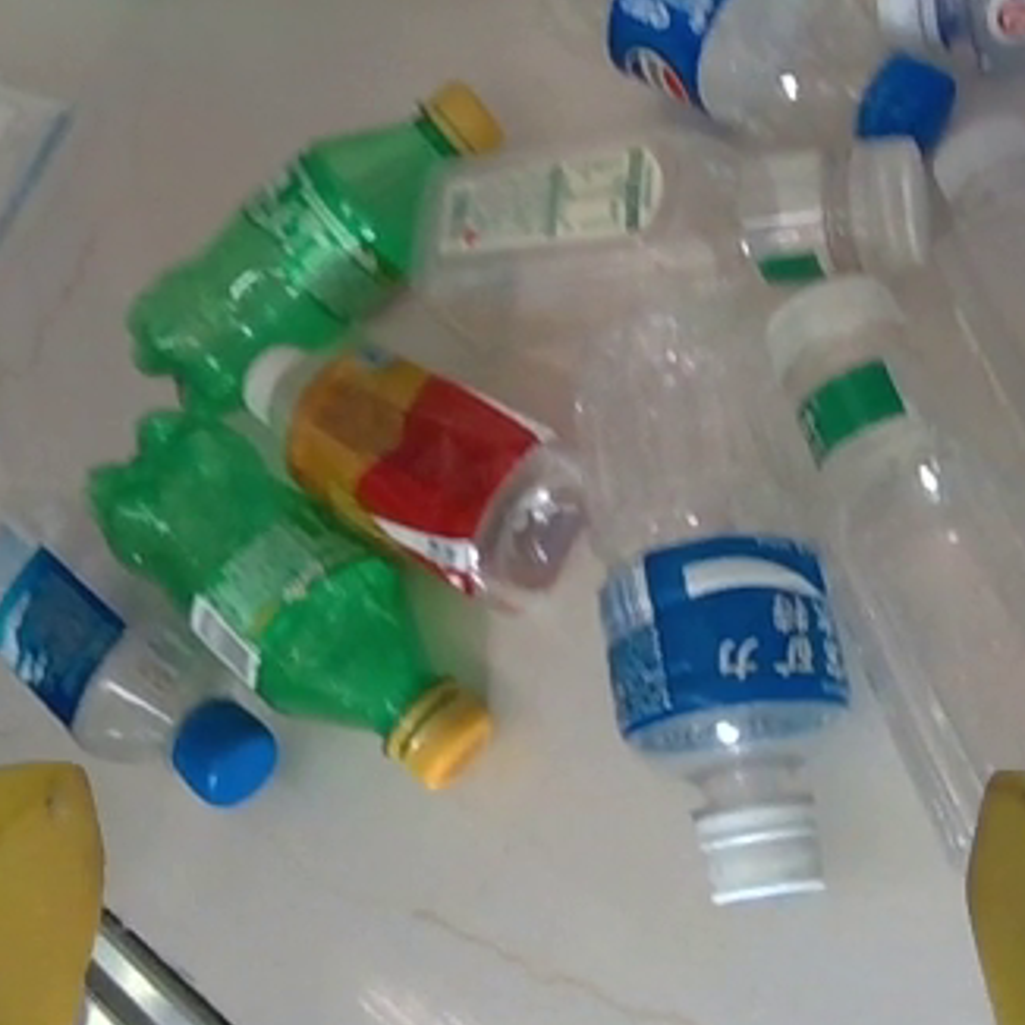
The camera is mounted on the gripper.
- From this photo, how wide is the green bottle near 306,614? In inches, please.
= 2.2
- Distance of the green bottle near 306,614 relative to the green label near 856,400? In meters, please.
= 0.180
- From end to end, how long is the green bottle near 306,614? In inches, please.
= 6.2
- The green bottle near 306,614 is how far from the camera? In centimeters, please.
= 38.7
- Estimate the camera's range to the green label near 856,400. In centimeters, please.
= 34.0
